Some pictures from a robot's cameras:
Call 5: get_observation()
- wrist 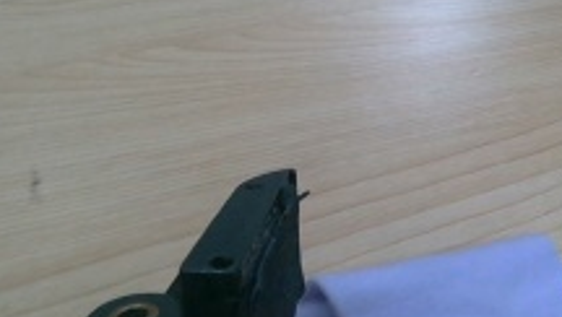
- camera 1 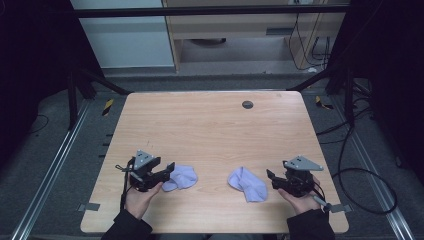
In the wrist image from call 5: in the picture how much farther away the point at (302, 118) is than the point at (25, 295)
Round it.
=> Estimated 5cm.
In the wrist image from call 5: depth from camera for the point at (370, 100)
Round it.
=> It's 25cm away.
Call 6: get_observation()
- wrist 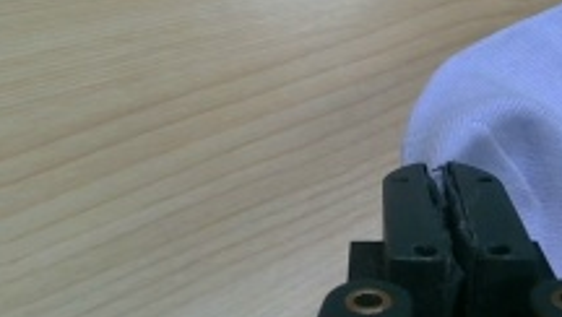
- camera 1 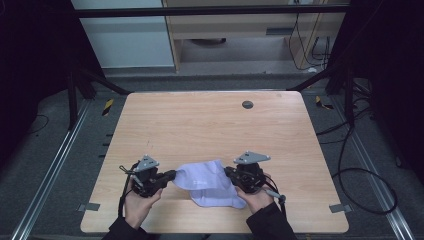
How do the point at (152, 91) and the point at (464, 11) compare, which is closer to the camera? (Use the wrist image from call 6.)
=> The nearer one is the point at (152, 91).
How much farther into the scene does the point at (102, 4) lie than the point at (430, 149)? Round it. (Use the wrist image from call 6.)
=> 13cm farther.
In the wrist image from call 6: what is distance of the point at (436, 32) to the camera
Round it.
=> It's 25cm away.
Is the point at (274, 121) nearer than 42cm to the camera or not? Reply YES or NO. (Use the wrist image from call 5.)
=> YES
